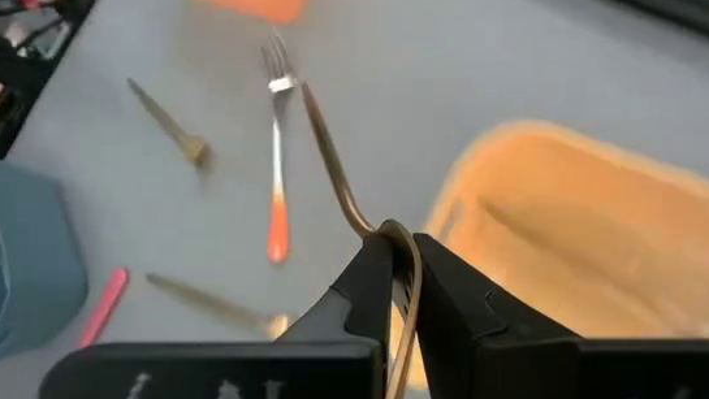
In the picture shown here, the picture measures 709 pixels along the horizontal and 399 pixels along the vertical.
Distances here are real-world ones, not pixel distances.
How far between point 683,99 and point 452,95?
14.0 cm

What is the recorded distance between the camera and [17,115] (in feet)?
1.828

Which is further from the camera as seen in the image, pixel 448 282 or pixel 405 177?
pixel 405 177

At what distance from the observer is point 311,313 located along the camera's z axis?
0.220 feet

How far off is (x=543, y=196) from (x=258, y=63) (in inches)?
11.03

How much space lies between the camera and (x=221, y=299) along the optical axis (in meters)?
0.373

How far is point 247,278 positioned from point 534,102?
0.862ft

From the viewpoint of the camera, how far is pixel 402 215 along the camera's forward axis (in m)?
0.308

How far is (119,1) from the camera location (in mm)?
511

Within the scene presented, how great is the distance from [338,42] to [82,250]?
14.11 inches

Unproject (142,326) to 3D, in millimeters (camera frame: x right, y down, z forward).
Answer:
(-201, 121, 412)

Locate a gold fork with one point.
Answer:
(332, 167)

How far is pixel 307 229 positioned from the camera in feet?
1.127

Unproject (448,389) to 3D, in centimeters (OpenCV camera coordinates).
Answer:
(1.7, 3.4, 7.6)

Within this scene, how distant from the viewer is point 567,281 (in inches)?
9.86

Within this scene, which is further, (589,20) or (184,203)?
(184,203)

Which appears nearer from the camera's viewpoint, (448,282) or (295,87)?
(448,282)

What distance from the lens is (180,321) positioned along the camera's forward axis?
39.2cm
